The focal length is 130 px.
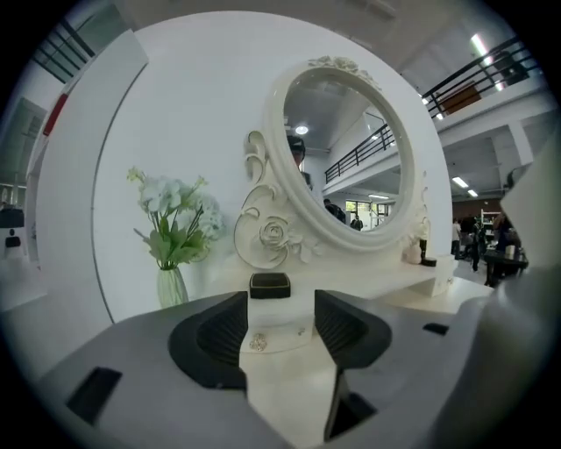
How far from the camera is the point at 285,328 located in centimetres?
16.4

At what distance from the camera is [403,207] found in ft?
1.09

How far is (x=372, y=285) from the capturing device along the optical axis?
0.706ft

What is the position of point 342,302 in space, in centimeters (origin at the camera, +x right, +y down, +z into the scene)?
(3.5, 4.5, 6.6)

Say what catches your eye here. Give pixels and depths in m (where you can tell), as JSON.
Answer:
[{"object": "mirror", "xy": [351, 148]}, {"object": "drawer", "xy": [285, 331], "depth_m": 0.164}, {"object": "knob", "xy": [257, 343], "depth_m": 0.153}, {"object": "dark box", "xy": [270, 285], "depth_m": 0.197}]

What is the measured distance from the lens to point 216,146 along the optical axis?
27.0 cm

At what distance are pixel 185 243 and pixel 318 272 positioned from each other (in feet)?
0.92

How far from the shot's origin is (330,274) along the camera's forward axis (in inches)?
11.47

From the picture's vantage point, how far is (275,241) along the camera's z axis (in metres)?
0.26

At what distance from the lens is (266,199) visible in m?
0.28

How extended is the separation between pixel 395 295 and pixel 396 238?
167mm

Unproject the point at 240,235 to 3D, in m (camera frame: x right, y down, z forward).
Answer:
(-0.088, 0.022, 0.271)

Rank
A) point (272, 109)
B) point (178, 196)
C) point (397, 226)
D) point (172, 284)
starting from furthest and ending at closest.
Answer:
1. point (397, 226)
2. point (272, 109)
3. point (172, 284)
4. point (178, 196)

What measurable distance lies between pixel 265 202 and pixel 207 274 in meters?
0.24

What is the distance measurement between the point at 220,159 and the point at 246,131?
9.3 centimetres

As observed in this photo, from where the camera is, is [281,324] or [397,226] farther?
[397,226]

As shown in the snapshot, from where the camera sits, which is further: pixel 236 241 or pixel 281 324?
pixel 236 241

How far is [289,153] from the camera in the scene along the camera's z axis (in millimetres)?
273
